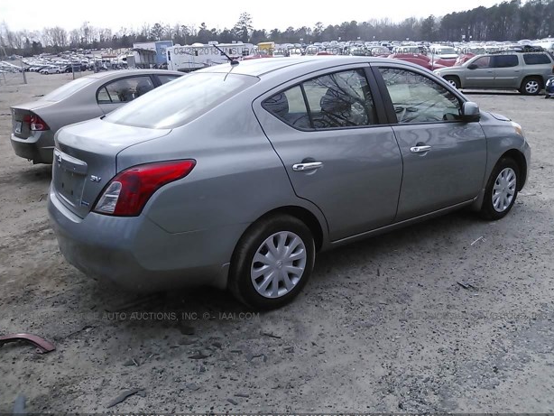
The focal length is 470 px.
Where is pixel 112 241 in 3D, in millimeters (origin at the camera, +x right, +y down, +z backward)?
(-938, 190, -2695)

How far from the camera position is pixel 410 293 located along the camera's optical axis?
359 cm

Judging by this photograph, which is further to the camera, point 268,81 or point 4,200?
point 4,200

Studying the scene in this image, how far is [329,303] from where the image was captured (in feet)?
11.3

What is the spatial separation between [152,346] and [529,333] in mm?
2414

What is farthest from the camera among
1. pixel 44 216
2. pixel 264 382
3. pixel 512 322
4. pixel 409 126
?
pixel 44 216

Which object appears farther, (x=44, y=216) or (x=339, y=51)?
(x=339, y=51)

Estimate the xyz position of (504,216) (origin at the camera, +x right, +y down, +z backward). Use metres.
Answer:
(2.44, 0.09, -5.08)

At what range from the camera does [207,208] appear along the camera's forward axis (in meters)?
2.83

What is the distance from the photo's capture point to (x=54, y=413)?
7.97 feet

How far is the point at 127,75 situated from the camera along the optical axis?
7.18 m

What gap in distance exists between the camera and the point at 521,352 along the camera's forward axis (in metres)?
2.88

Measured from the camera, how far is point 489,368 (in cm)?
274

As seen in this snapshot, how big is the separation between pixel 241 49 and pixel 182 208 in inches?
2166

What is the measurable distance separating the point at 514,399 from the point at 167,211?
214 centimetres

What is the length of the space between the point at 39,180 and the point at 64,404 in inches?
206

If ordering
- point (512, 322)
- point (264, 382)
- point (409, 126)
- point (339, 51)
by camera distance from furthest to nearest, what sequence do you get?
1. point (339, 51)
2. point (409, 126)
3. point (512, 322)
4. point (264, 382)

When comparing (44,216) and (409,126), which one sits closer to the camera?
(409,126)

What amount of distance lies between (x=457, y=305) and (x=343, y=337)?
95 centimetres

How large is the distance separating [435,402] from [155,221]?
1801mm

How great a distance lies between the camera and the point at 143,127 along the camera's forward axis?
3.18 m

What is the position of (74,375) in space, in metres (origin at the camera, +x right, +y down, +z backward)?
(-1.16, 0.96, -2.70)

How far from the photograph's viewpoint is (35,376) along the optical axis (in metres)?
2.70
